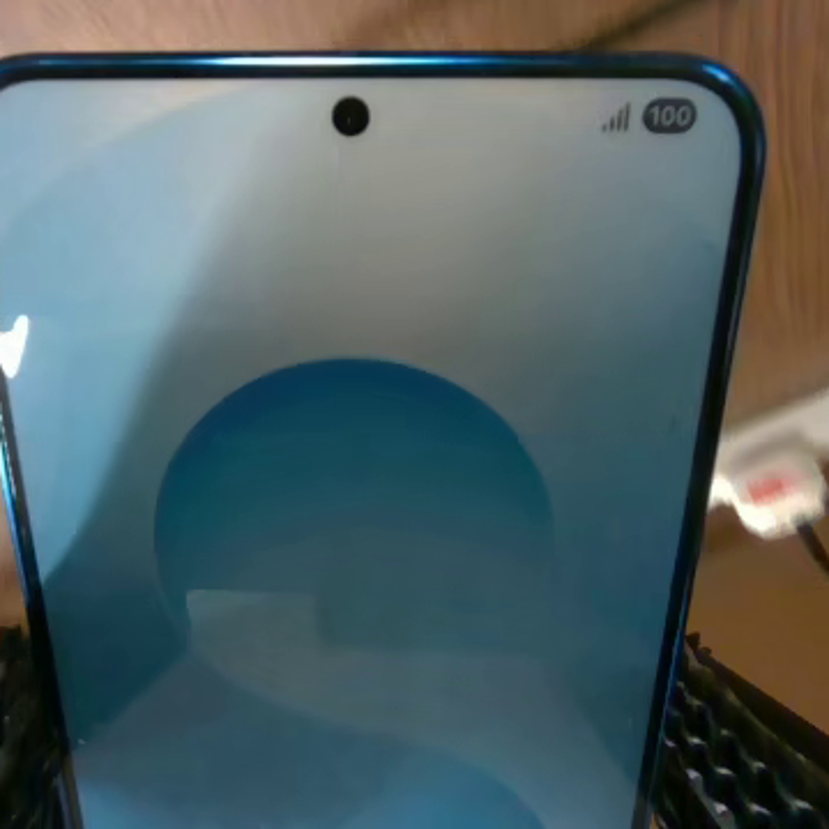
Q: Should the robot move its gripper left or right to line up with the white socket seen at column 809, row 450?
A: right
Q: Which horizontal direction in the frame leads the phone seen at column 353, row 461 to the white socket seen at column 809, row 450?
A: right
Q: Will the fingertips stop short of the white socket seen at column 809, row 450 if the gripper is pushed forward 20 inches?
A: no
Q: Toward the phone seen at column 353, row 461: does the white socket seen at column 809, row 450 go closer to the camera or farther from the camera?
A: closer
